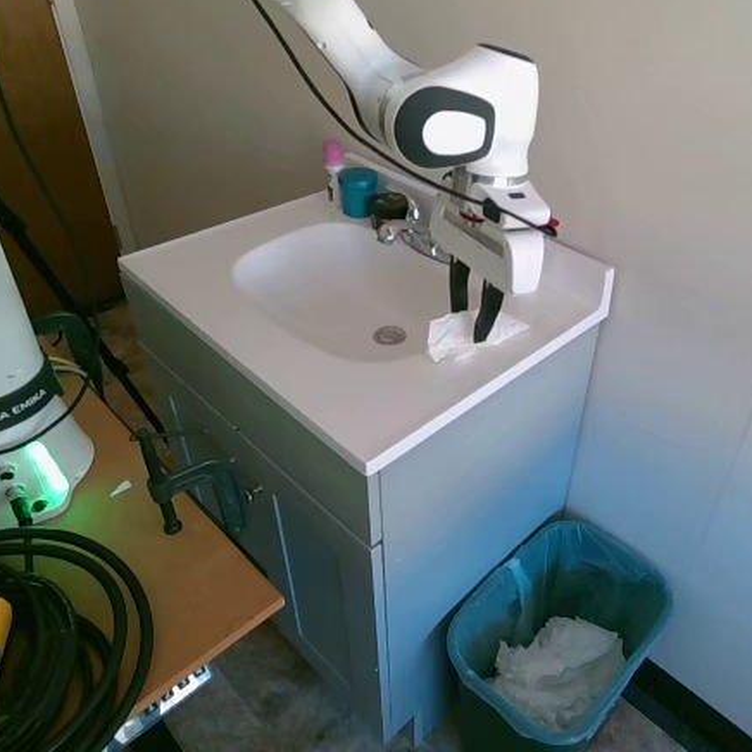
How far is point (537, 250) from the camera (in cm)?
76.5
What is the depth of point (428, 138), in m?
0.690
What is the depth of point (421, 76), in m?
0.695
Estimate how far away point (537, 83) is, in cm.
73.6
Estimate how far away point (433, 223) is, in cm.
90.0
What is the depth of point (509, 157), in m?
0.755
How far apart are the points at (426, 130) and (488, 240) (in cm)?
16.3
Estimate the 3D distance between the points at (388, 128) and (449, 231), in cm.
19.3
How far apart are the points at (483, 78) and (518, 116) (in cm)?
5.6
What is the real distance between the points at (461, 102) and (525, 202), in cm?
13.3
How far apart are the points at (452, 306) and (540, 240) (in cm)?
18.8
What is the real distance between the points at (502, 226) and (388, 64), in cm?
22.3
